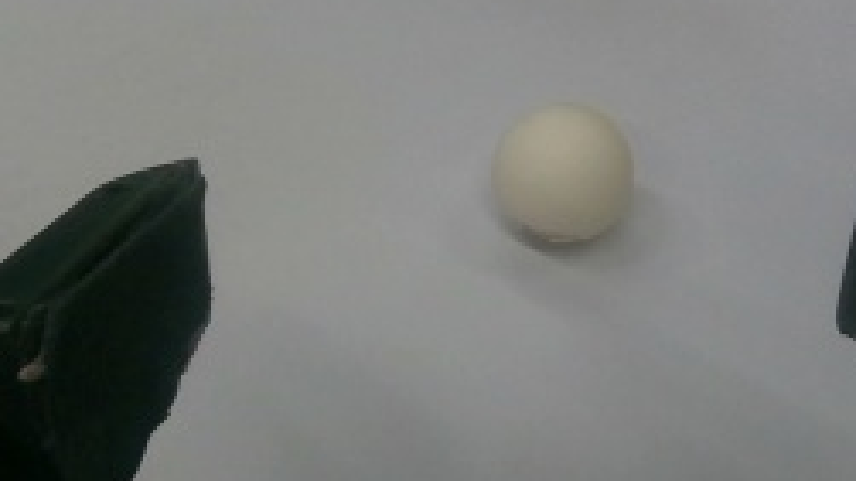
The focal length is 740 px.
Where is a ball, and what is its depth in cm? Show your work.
Pixel: (564, 168)
Edge pixels: (492, 175), (632, 175)
Size in pixels = 632 - 492 = 140 px
Physical size: about 3.8 cm
Distance from the camera = focal length * physical size / size in pixels = 740 * 3.8 / 140 = 20.1 cm
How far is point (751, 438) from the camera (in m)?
0.170
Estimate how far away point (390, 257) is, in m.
0.217
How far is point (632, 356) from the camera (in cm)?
18.8
